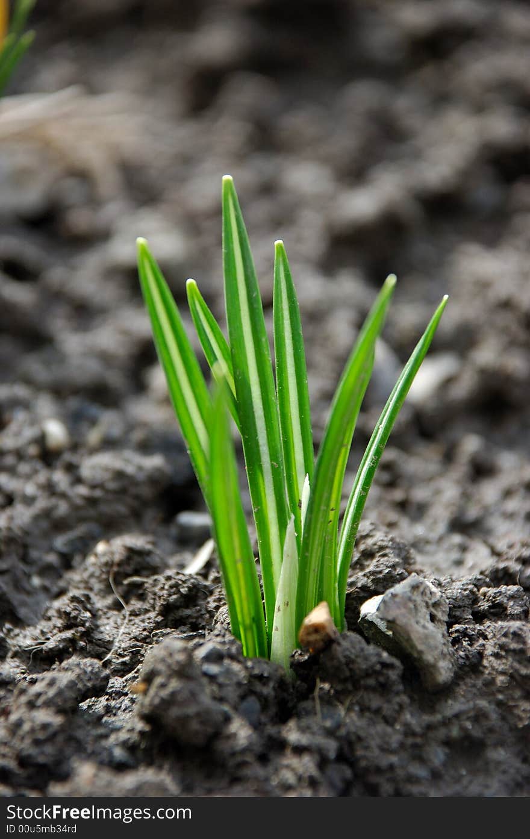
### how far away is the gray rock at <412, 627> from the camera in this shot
20.4 centimetres

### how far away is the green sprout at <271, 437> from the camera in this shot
20.4 centimetres

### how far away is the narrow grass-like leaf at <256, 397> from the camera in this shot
20.4 centimetres

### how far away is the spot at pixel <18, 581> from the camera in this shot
25.0 centimetres

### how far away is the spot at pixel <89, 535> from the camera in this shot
26.8 centimetres

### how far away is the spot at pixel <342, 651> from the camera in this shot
20.1 centimetres

